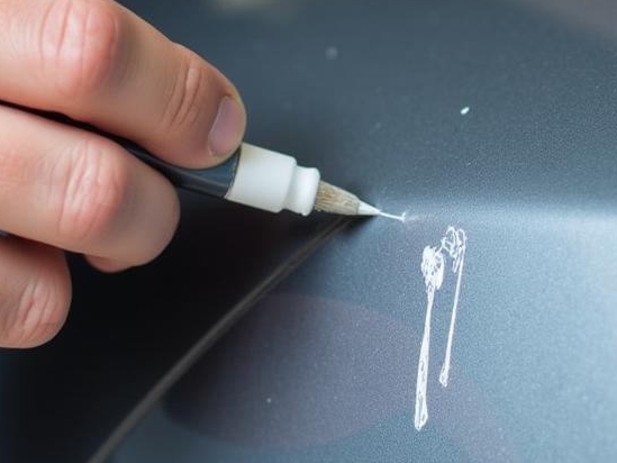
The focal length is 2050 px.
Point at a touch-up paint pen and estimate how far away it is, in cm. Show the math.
Pixel: (252, 179)
Opposite edges: (0, 102), (404, 217)
Apparent size = √((404 − 0)² + (217 − 102)²) = 420 px
Physical size ≈ 7.0 cm
Depth = focal length × physical size ÷ apparent size = 2050 × 7.0 ÷ 420 = 34.2 cm
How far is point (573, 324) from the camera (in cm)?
31.4
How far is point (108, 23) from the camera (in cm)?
32.3
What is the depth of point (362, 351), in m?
0.339
